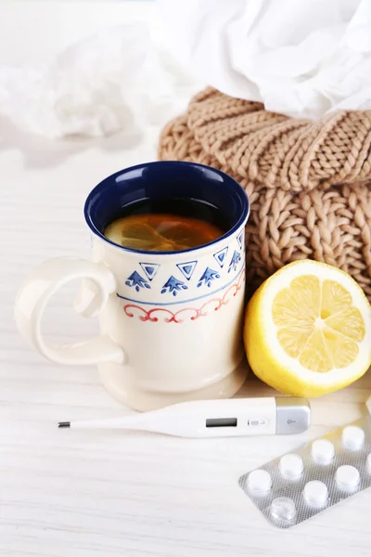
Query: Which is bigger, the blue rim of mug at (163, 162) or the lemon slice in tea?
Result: The blue rim of mug.
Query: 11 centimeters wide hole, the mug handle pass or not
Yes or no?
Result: Yes.
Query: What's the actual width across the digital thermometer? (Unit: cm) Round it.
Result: 2 centimeters.
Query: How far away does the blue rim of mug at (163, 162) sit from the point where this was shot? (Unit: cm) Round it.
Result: 58 centimeters.
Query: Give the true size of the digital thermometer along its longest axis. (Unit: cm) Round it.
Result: 13 centimeters.
